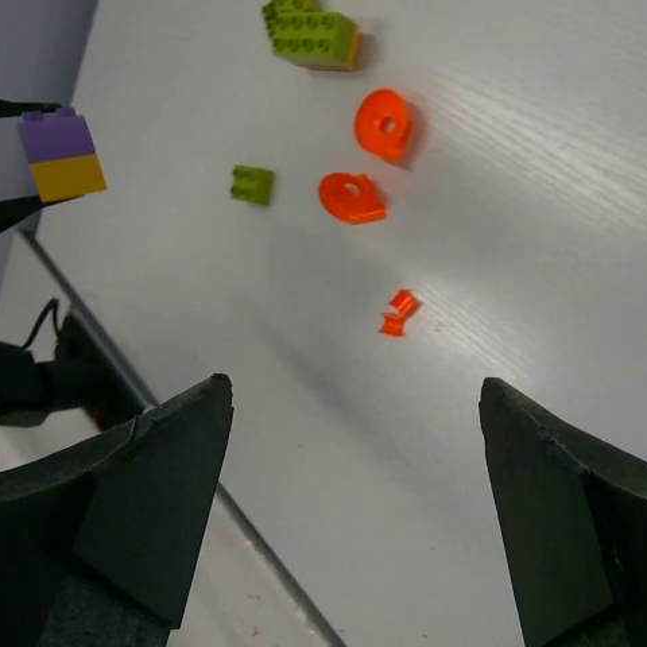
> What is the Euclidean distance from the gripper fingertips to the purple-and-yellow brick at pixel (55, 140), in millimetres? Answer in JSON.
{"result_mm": 233}
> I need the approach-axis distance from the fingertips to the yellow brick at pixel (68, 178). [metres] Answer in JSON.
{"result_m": 0.158}
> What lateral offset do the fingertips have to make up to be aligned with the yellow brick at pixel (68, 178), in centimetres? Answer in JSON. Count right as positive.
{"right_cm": -16.1}
